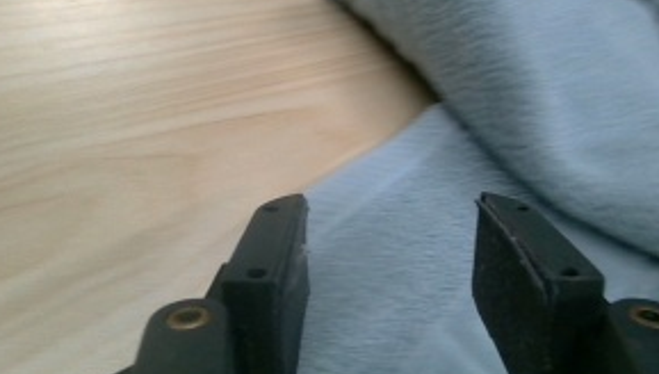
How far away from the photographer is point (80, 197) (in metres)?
0.131

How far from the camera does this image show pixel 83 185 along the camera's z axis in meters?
0.133

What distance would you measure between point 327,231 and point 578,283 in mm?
89

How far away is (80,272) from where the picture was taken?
0.394 feet

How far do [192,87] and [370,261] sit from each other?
0.081m

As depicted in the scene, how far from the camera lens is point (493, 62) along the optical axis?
7.03 inches

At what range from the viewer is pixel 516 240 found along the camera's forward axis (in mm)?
81

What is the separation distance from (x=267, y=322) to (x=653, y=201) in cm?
16.8

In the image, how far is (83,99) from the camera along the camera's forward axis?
0.149m

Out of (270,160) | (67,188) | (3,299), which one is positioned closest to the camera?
(3,299)

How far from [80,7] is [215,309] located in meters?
0.142

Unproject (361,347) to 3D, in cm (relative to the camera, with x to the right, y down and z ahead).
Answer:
(0.9, 4.3, 13.1)

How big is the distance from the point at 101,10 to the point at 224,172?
0.076m

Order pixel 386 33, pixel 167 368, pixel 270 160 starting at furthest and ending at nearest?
1. pixel 386 33
2. pixel 270 160
3. pixel 167 368

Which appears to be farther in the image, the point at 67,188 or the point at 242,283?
the point at 67,188

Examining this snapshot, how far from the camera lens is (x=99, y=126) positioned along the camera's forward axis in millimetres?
145

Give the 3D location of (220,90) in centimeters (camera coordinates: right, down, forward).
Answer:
(-3.7, -3.3, 17.0)

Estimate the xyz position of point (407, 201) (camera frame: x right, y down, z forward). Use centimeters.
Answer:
(2.6, 0.5, 16.6)

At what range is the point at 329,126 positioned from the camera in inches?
6.99

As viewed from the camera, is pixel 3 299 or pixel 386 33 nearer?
pixel 3 299

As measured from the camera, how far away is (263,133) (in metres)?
0.165

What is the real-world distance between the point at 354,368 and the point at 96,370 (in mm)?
61
